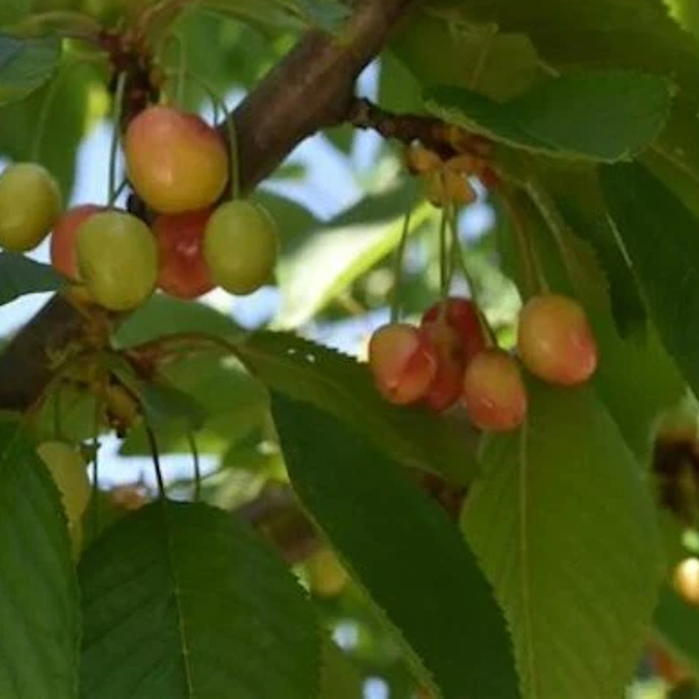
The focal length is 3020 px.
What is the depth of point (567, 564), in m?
0.551
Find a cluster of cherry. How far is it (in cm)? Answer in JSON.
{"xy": [136, 245], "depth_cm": 52.9}
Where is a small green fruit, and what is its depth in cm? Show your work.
Location: (117, 260)
Edge pixels: (108, 211), (127, 310)
Size in pixels = √((127 − 108)² + (310 − 211)²) = 101 px
Real size ≈ 1.8 cm
Depth = focal length × real size ÷ size in pixels = 3020 × 1.8 ÷ 101 = 53.8 cm
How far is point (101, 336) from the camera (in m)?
0.555
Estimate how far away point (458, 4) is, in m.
0.562
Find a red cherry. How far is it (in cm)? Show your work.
Location: (183, 254)
Edge pixels: (179, 213), (186, 299)
Size in pixels = √((186 − 179)² + (299 − 213)²) = 86 px
Real size ≈ 1.6 cm
Depth = focal length × real size ÷ size in pixels = 3020 × 1.6 ÷ 86 = 56.2 cm
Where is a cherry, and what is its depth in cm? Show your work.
Location: (176, 160)
Edge pixels: (136, 117), (211, 202)
Size in pixels = √((211 − 136)² + (202 − 117)²) = 113 px
Real size ≈ 2.0 cm
Depth = focal length × real size ÷ size in pixels = 3020 × 2.0 ÷ 113 = 53.5 cm
